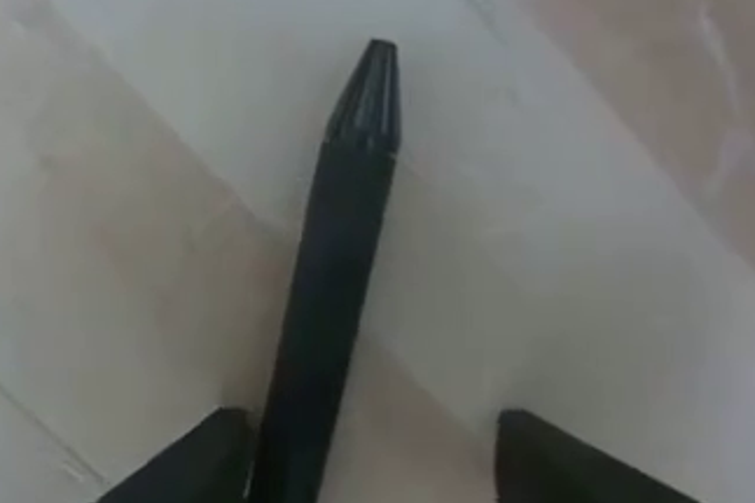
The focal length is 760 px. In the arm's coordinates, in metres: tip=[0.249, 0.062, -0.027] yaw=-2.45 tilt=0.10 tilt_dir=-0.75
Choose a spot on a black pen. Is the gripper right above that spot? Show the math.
Black pen: pixel (321, 326)
Going straight down, the gripper lands at: (376, 437)
Gap right in the picture ≈ -0.008 m
Gap up in the picture ≈ 0.021 m
Picture right, in the arm's axes = (cos(yaw), sin(yaw)) = (cos(-2.45), sin(-2.45)) = (-0.770, -0.638)
Picture up, in the arm's axes = (-sin(yaw), cos(yaw)) = (0.638, -0.770)
Move = gap right · picture right + gap up · picture up = -0.008 · (-0.770, -0.638) + 0.021 · (0.638, -0.770) = (0.020, -0.011) m
New position = tip + move = (0.249, 0.062) + (0.020, -0.011) = (0.269, 0.051) m
Length of the move = √(0.020² + (-0.011)²) = 0.023 m
Lined up (within 0.02 m)? 0.023 ≥ 0.02, so no
